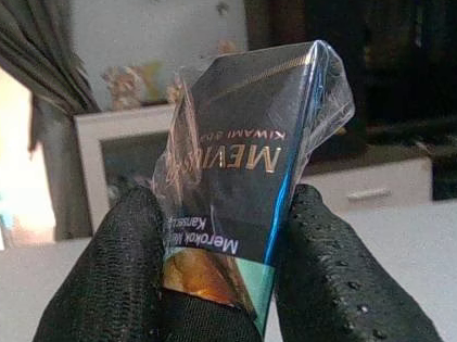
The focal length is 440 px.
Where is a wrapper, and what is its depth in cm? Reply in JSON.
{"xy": [255, 110], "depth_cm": 9.3}
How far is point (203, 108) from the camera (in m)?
0.104
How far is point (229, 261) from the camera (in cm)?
8.2
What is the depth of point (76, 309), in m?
0.063
